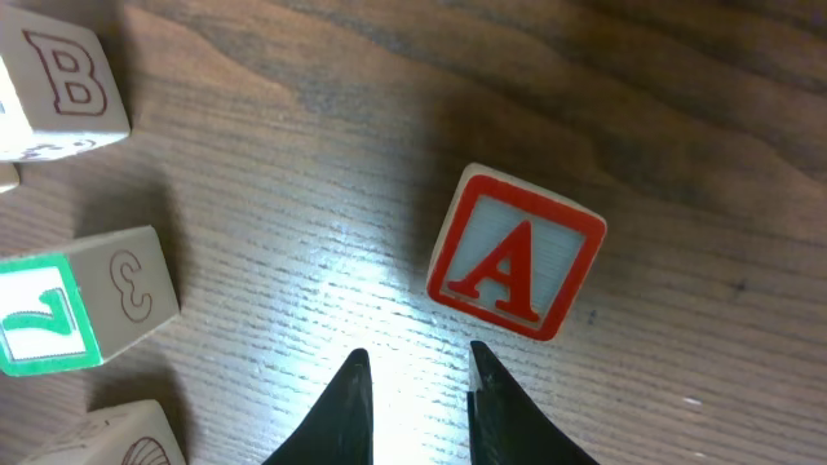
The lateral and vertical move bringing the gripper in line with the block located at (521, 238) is 2.3 cm right and 3.5 cm up.
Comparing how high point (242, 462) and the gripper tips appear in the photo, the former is lower.
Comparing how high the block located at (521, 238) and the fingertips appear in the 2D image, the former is higher.
